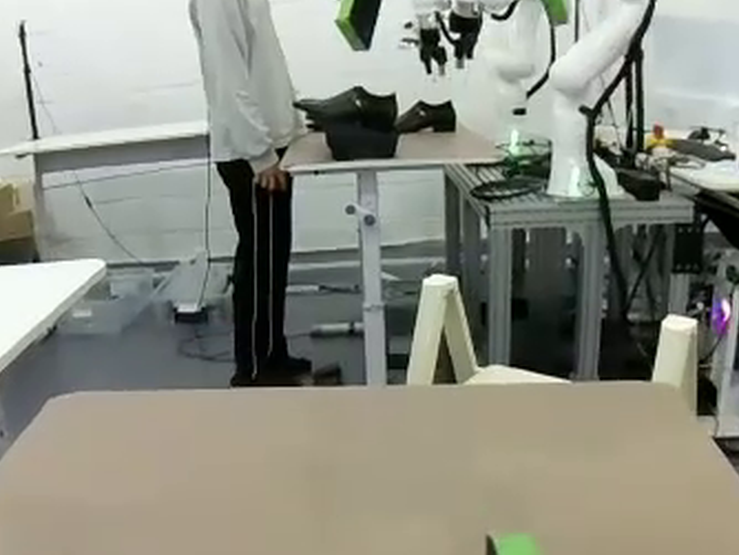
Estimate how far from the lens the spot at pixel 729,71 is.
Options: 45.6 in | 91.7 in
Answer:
91.7 in
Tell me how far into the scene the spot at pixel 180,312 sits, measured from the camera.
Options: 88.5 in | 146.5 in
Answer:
146.5 in
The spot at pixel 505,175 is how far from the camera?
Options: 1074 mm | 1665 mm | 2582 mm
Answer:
2582 mm
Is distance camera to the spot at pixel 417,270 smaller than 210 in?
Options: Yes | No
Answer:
Yes
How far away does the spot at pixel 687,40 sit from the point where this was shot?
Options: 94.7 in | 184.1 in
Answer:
94.7 in
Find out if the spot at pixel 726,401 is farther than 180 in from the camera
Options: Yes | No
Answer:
No
